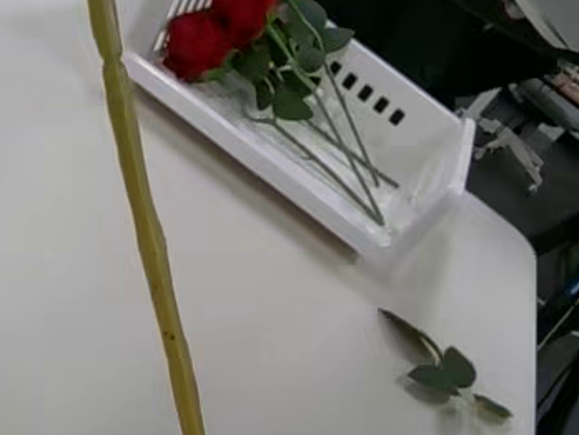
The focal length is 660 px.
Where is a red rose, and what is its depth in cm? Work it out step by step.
Pixel: (193, 45)
Endpoints: (165, 63), (220, 26)
Apparent size = sqrt((220 - 165)^2 + (63 - 26)^2) = 66 px
Physical size: about 7.2 cm
Distance from the camera = focal length * physical size / apparent size = 660 * 7.2 / 66 = 72.0 cm
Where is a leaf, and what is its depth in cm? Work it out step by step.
Pixel: (455, 364)
Endpoints: (442, 353), (471, 382)
Apparent size = sqrt((471 - 442)^2 + (382 - 353)^2) = 41 px
Physical size: about 3.6 cm
Distance from the camera = focal length * physical size / apparent size = 660 * 3.6 / 41 = 58.0 cm
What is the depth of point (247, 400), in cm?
44.9
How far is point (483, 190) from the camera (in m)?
3.45
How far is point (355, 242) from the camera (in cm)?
62.8
